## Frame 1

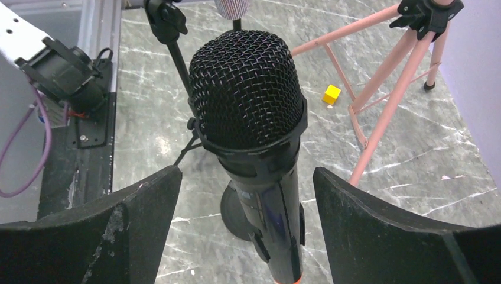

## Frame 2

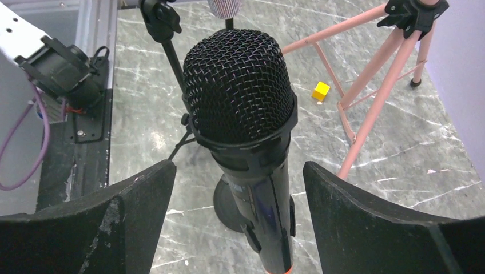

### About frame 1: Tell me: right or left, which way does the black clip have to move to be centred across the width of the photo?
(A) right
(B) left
B

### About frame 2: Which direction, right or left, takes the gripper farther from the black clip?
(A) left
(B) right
A

